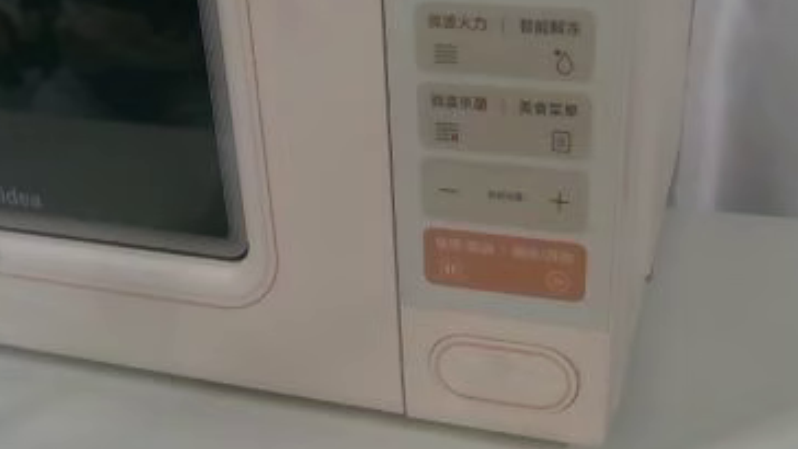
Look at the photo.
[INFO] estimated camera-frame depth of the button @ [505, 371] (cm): 32.4
